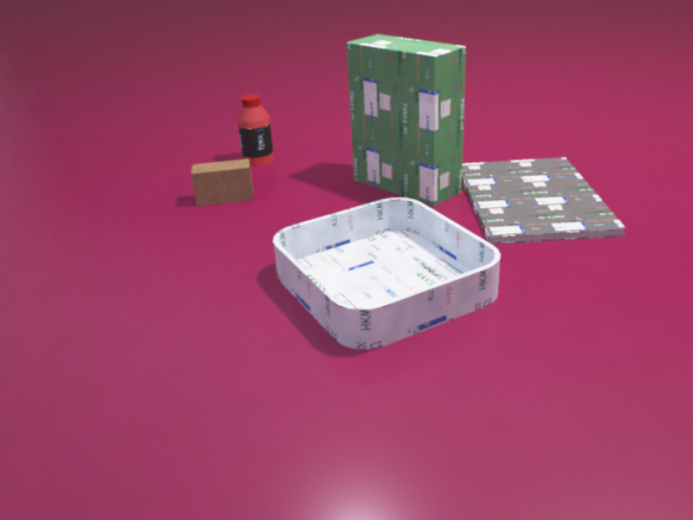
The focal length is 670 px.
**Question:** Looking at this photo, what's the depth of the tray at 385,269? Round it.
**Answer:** Roughly 79 centimetres

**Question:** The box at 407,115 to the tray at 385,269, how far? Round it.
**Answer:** Roughly 24 centimetres

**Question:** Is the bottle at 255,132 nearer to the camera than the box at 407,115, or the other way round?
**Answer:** The box

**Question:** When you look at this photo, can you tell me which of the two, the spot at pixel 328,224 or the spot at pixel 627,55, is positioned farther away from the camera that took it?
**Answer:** The spot at pixel 627,55

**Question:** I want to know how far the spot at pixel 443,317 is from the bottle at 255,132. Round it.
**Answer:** Roughly 54 centimetres

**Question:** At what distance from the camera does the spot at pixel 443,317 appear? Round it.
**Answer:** Roughly 69 centimetres

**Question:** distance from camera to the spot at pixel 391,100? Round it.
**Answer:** Roughly 92 centimetres

